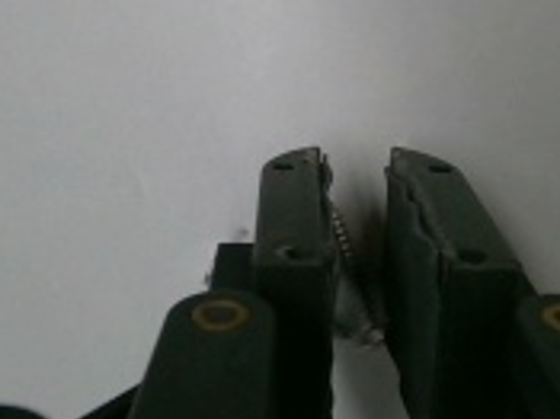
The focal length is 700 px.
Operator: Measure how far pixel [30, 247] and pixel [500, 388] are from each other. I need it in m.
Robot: 0.079 meters
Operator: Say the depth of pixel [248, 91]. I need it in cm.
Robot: 11.6 centimeters
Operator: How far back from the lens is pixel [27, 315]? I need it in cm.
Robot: 11.6 centimeters
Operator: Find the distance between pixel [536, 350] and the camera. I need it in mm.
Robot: 64 millimeters
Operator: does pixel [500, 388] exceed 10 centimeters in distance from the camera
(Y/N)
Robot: N
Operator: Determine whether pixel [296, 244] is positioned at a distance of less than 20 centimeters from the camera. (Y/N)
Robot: Y
